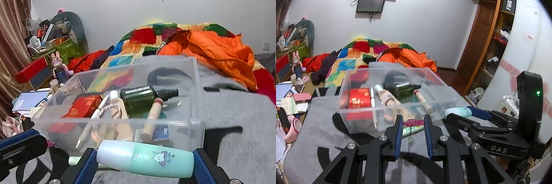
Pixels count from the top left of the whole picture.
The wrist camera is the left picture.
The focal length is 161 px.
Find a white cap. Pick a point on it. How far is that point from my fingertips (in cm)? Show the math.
Where the fingertips would meet: pixel (144, 155), depth ≈ 12.9 cm
White cap: pixel (115, 155), depth ≈ 11.0 cm
Forward = object depth - fingertip depth = 11.0 - 12.9 = -1.9 cm
Right of the fingertips ≈ -2.1 cm
Down from the fingertips ≈ -0.5 cm
Straight-line distance = √(forward² + right² + down²) = √((-1.9)² + (-2.1)² + (-0.5)²) = 2.9 cm
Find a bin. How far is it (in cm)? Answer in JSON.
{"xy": [196, 125], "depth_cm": 14.4}
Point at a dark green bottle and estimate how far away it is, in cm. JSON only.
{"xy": [144, 97], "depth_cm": 26.3}
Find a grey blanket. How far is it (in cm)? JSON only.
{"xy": [250, 146], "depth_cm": 17.9}
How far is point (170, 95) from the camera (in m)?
0.269
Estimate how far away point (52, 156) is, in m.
0.240
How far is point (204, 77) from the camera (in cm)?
44.5
